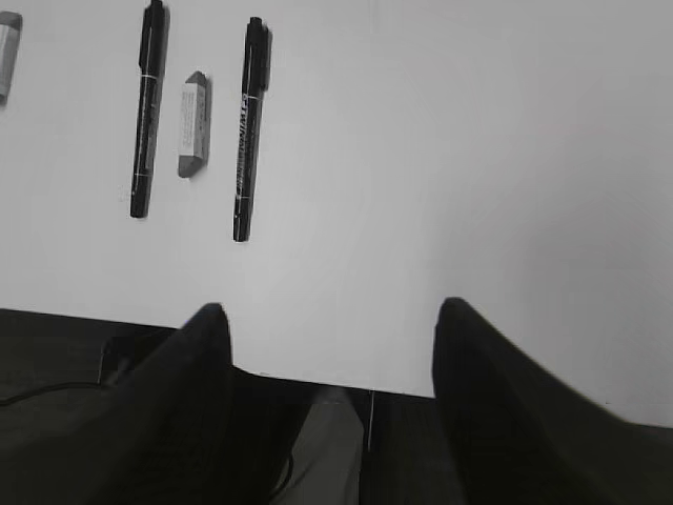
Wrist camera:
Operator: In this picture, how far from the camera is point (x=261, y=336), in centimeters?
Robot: 32.6 cm.
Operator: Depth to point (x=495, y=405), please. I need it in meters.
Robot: 0.085 m.
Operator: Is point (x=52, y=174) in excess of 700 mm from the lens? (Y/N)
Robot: N.
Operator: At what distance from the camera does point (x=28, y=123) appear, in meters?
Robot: 0.345 m.
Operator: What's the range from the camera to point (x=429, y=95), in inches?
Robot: 12.3 in.
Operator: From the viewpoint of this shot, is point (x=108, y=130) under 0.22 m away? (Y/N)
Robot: N.
